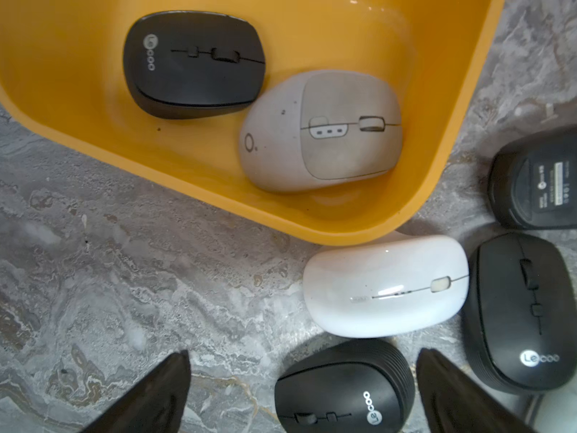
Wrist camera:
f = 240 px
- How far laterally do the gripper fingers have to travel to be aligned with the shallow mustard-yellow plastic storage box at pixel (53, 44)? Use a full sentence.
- Taken left-right from the claw, the shallow mustard-yellow plastic storage box at pixel (53, 44) is located 5.9 in left.
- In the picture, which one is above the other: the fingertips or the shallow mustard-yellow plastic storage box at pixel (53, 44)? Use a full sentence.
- In the picture, the shallow mustard-yellow plastic storage box at pixel (53, 44) is above the fingertips.
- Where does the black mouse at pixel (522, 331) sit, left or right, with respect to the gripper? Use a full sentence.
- The side of the gripper that the black mouse at pixel (522, 331) is on is the right.
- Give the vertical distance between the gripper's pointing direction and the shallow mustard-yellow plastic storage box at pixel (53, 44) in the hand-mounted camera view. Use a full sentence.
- Measured in the wrist cam image, the shallow mustard-yellow plastic storage box at pixel (53, 44)'s vertical distance from the end effector's aim line is 4.4 in up.
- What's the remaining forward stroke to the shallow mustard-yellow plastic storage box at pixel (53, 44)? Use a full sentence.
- The forward distance from the fingertips along the gripper's axis to the shallow mustard-yellow plastic storage box at pixel (53, 44) is 4.5 in.
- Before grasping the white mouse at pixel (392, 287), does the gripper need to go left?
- No.
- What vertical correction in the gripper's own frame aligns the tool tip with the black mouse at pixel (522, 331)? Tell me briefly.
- Move the gripper 1.3 in down.
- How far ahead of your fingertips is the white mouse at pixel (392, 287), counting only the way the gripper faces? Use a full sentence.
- Only counting the approach direction, the white mouse at pixel (392, 287) is forward of the fingertip plane by 2.2 in.
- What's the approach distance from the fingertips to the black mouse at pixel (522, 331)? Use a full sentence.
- The forward distance from the fingertips along the gripper's axis to the black mouse at pixel (522, 331) is 1.6 in.
